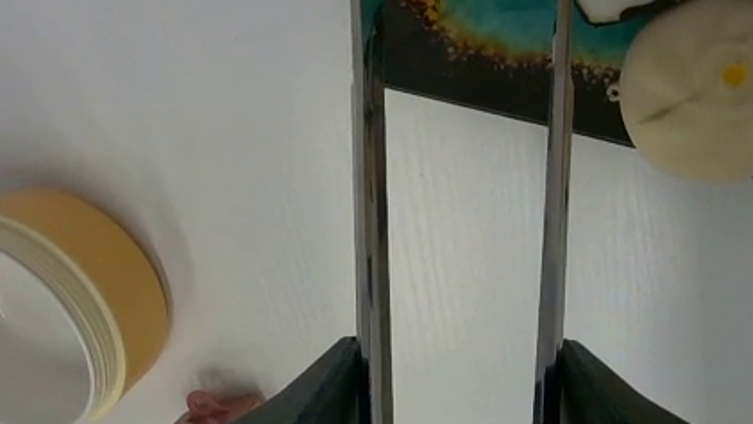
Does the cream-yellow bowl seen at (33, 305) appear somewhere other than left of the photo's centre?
no
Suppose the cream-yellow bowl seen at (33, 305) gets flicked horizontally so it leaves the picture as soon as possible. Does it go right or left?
left
